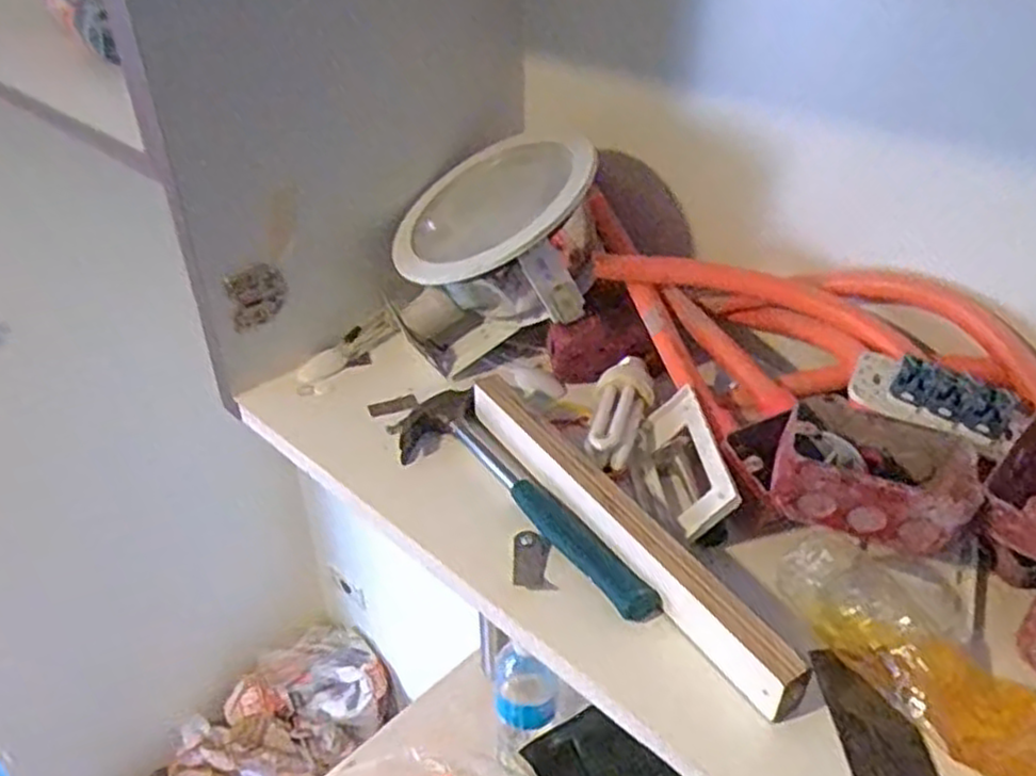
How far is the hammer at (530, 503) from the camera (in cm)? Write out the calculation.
Edge pixels: (429, 398), (633, 621)
Actual size across the view ≈ 21.0 cm
Size in the image = √((633 - 429)² + (621 - 398)²) = 302 px
Focal length ≈ 790 px
Distance from the camera = focal length × actual size / size in the image = 790 × 21.0 / 302 = 54.9 cm
